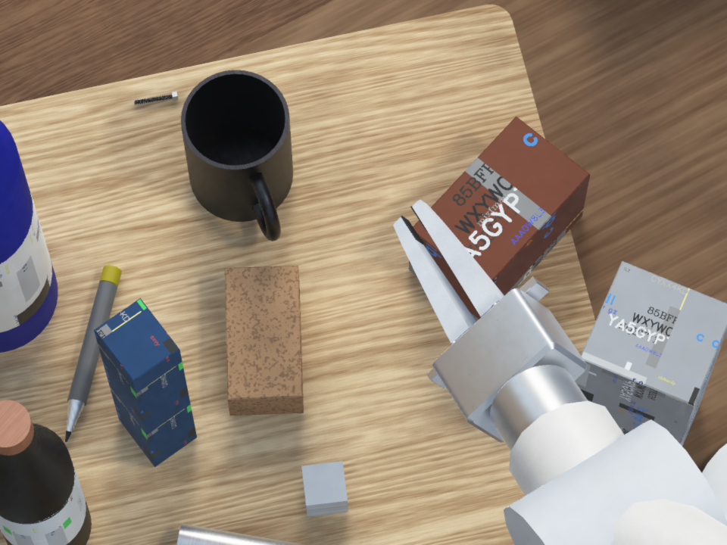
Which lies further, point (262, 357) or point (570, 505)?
point (262, 357)

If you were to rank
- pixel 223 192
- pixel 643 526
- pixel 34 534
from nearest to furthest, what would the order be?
pixel 643 526 → pixel 34 534 → pixel 223 192

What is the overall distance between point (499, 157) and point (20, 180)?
0.349m

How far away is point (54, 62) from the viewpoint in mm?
2767

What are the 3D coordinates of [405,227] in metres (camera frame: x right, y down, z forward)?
(0.026, -0.028, 1.702)

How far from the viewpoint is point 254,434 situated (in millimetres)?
1901

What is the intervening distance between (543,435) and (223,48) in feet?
4.256

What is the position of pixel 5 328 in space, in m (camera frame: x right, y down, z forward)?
(-0.245, 0.038, 1.881)

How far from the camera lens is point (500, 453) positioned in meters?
1.896

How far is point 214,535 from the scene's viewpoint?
1.850 metres

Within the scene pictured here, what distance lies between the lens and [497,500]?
188.4 centimetres

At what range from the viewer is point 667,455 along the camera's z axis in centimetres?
149.6

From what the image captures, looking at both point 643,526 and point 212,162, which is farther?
point 212,162

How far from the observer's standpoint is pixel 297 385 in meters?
1.874

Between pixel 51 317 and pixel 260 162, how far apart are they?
0.193 m

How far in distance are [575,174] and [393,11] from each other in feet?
0.718

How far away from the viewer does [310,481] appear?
1.860 m

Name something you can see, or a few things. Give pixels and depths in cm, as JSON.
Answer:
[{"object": "mug", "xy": [235, 136], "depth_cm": 197.6}]
